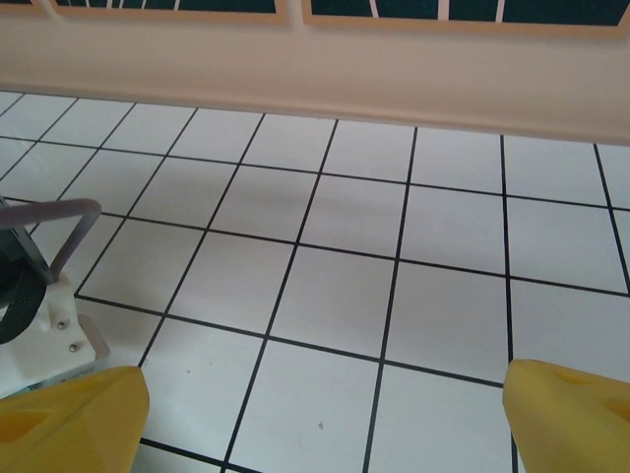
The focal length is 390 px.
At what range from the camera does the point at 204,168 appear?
0.469 m

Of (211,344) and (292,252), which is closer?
(211,344)

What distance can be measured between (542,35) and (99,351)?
0.494 meters

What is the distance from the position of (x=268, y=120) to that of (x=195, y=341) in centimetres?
30.3

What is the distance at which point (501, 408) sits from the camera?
289 mm

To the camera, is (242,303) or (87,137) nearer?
(242,303)

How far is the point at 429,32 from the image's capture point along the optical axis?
0.421 m

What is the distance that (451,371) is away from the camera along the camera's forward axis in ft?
1.008

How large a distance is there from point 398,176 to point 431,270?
123 millimetres

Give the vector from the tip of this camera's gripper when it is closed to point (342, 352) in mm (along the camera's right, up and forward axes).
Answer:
(21, -58, 231)

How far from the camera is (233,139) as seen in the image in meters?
0.496

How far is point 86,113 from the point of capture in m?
0.557

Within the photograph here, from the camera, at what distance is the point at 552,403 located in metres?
0.075

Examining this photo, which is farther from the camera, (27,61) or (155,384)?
(27,61)

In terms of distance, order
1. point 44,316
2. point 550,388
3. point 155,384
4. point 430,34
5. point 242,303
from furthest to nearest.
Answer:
1. point 430,34
2. point 242,303
3. point 155,384
4. point 44,316
5. point 550,388

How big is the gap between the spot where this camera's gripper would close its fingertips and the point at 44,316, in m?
0.225

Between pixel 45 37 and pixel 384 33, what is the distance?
1.602 feet

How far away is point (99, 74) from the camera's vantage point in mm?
584

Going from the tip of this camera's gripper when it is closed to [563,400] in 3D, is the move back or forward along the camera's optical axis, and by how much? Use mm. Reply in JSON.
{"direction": "back", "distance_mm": 22}

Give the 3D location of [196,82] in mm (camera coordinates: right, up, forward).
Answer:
(-168, 225, 551)

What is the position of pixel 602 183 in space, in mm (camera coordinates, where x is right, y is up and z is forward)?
(304, 60, 406)

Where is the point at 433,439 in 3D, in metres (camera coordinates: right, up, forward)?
(0.086, -0.144, 0.281)

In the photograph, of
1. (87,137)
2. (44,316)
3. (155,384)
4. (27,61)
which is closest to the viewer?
(44,316)

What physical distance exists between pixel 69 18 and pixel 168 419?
21.22 inches

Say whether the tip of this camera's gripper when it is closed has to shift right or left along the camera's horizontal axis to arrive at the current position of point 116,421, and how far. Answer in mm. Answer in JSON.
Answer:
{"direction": "left", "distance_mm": 44}

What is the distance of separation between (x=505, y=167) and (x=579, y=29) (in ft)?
0.478

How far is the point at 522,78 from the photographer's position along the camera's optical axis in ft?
1.420
